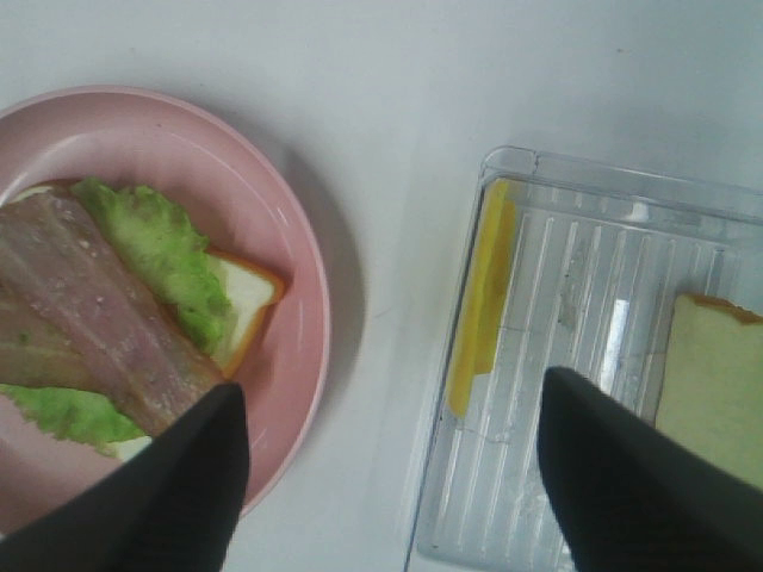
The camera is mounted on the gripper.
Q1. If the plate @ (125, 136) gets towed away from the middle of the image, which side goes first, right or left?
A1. left

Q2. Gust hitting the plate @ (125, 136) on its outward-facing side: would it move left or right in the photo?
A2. right

